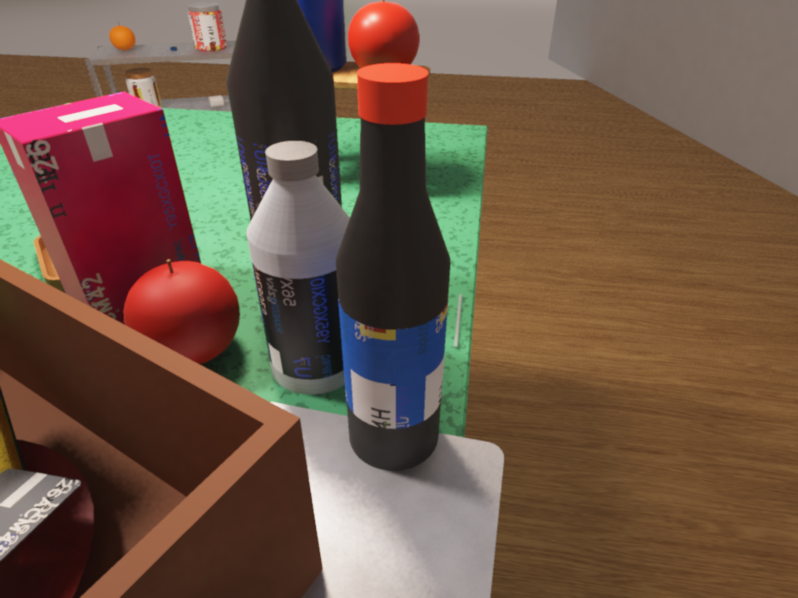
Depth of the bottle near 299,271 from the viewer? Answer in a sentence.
The depth is 33.7cm.
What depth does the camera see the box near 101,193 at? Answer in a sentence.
The camera is 40.3cm from the box near 101,193.
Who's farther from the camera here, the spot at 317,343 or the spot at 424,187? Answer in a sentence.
The more distant is the spot at 317,343.
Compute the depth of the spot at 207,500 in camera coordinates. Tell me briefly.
Roughly 19.4cm.
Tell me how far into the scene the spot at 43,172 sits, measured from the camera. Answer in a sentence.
The spot at 43,172 sits about 36.9cm away.
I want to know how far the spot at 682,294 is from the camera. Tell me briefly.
198.1cm.
